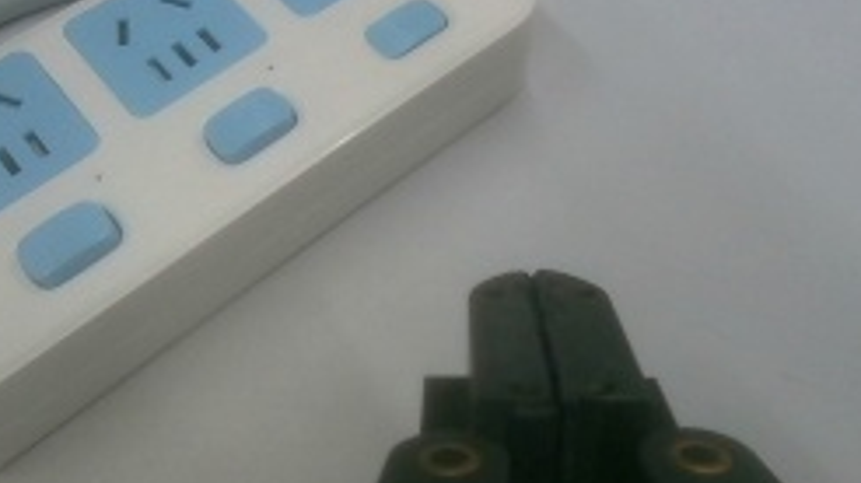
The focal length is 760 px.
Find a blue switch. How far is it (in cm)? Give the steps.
Position in the image: (75, 239)
Edges: (25, 272), (110, 215)
Size in pixels = √((110 − 25)² + (272 − 215)²) = 102 px
Actual size ≈ 1.8 cm
Depth = focal length × actual size ÷ size in pixels = 760 × 1.8 ÷ 102 = 13.4 cm
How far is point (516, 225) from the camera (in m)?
0.18
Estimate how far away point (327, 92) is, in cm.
16.2
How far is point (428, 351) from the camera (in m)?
0.17
